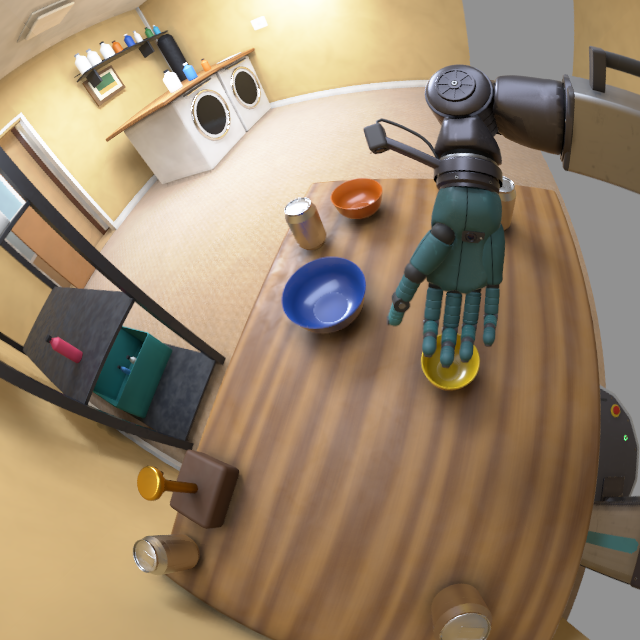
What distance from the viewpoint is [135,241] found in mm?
2748

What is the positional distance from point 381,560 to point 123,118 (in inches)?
190.28

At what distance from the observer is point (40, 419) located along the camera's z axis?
2.403 ft

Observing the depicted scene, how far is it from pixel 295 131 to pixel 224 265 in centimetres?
201.7

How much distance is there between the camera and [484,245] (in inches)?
9.31

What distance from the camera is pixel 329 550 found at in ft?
0.985

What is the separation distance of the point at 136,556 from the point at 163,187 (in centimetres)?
412.1

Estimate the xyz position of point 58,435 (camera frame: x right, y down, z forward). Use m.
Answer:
(-0.927, 0.409, 0.715)

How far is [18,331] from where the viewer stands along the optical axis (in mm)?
2086

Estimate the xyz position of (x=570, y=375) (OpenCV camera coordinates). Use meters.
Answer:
(0.350, 0.078, 0.310)

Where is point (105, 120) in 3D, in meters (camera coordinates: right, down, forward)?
(-2.806, -2.610, 2.571)

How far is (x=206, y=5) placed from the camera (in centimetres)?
220.6

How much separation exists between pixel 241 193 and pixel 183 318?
4.254 ft

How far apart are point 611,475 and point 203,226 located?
2.996 meters

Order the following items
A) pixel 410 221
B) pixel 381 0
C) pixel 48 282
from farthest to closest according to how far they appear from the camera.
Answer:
pixel 381 0 → pixel 48 282 → pixel 410 221

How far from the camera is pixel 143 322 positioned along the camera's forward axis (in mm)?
1978

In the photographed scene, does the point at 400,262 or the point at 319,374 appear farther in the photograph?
the point at 400,262

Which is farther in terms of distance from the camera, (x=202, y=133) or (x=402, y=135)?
(x=202, y=133)

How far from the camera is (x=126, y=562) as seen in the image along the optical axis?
30.1 cm

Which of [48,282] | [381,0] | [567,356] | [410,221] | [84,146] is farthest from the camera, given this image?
[84,146]

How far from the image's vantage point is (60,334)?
113.3 cm

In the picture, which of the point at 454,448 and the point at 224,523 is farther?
the point at 224,523

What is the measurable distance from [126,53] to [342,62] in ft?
9.983
